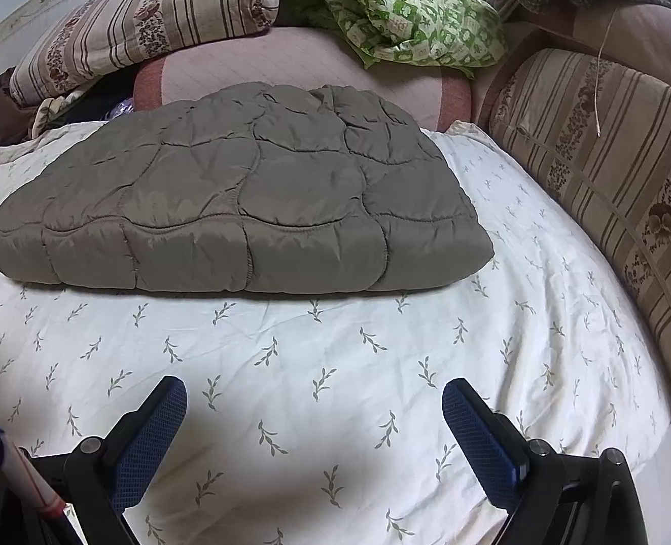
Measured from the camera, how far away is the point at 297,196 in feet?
0.768

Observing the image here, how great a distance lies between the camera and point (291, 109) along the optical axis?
325mm

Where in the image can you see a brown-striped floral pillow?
[148, 26]

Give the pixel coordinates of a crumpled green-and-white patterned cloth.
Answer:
(396, 21)

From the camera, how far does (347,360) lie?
0.768 feet

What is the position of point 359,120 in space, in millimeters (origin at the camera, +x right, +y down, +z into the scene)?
(31, -182, 342)

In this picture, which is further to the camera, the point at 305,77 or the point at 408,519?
the point at 305,77

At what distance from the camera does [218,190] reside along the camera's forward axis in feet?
0.732

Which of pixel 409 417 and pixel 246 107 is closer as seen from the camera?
pixel 409 417

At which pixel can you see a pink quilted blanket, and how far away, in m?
(300, 66), 0.562 m

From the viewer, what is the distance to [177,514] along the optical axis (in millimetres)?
134

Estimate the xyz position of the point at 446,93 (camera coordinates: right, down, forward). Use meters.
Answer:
(0.267, -0.426, 0.620)

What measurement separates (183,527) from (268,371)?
0.132 metres

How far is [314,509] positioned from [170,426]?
124mm

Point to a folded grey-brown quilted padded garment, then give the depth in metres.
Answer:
(239, 203), 0.221 metres

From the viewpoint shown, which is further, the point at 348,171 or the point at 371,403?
the point at 348,171

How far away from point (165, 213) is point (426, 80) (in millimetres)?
654

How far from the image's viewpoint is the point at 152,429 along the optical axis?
0.245ft

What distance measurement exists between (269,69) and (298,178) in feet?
1.586

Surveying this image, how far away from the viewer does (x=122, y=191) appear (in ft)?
0.690

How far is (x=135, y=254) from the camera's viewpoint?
21.1cm
